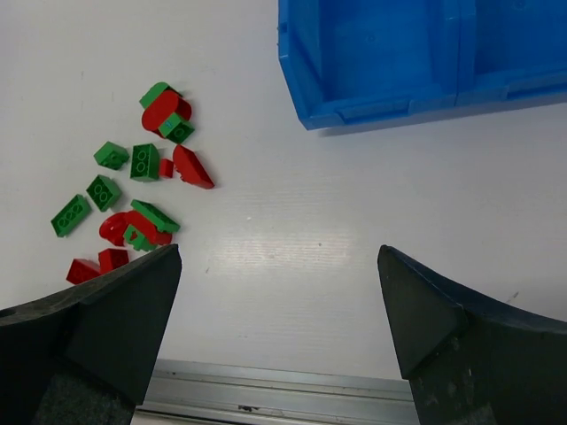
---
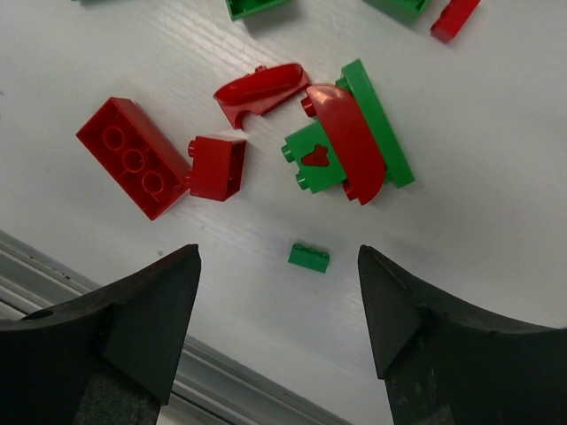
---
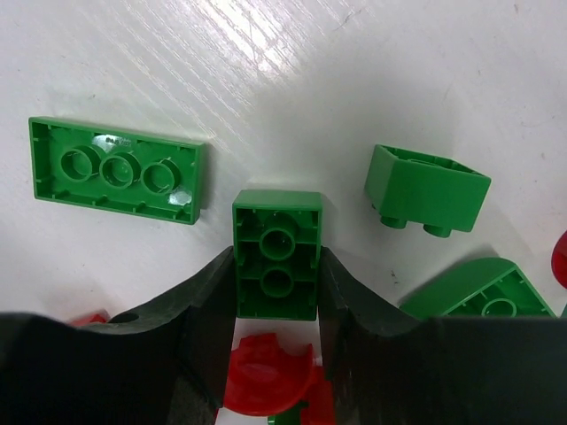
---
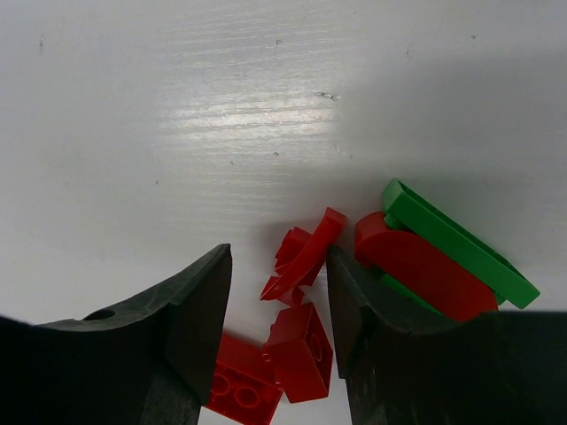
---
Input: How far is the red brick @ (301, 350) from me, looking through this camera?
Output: The red brick @ (301, 350) has a depth from the camera of 150 millimeters.
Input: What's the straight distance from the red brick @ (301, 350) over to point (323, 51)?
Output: Taking depth into account, the red brick @ (301, 350) and point (323, 51) are 129 millimeters apart.
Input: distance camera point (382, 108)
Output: The camera's distance to point (382, 108) comes out to 149 millimeters.
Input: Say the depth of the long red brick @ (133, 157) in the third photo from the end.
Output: The long red brick @ (133, 157) in the third photo from the end lies at roughly 193 millimeters from the camera.
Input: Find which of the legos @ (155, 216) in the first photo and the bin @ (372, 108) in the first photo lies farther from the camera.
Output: Of the legos @ (155, 216) in the first photo and the bin @ (372, 108) in the first photo, the one with the larger depth is the legos.
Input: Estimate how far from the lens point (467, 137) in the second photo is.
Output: The estimated depth of point (467, 137) in the second photo from the camera is 188 millimeters.
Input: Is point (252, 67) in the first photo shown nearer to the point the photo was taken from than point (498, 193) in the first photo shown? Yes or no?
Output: No
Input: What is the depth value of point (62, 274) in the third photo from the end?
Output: The depth of point (62, 274) in the third photo from the end is 240 millimeters.
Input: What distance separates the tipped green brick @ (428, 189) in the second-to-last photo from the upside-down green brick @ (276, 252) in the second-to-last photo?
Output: A string stretched from the tipped green brick @ (428, 189) in the second-to-last photo to the upside-down green brick @ (276, 252) in the second-to-last photo would measure 57 millimeters.
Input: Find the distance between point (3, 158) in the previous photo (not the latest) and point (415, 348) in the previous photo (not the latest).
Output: Going straight from point (3, 158) in the previous photo (not the latest) to point (415, 348) in the previous photo (not the latest) covers 172 millimeters.
